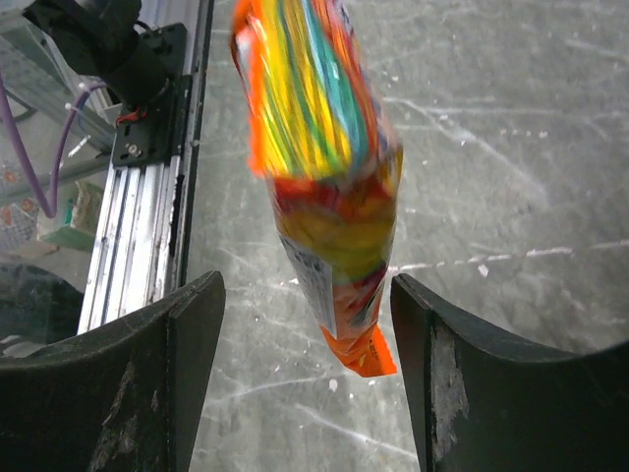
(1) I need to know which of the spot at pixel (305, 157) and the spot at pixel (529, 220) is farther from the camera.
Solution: It would be the spot at pixel (529, 220).
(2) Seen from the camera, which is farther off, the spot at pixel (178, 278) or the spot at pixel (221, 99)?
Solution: That's the spot at pixel (221, 99).
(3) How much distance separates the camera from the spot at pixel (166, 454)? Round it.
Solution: 0.09 m, roughly.
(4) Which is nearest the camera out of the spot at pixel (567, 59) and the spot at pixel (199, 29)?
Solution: The spot at pixel (567, 59) is closer.
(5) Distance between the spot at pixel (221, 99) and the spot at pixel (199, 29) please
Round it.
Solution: ~0.13 m
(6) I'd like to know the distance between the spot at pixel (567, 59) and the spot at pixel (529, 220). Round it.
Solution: Looks like 0.16 m.
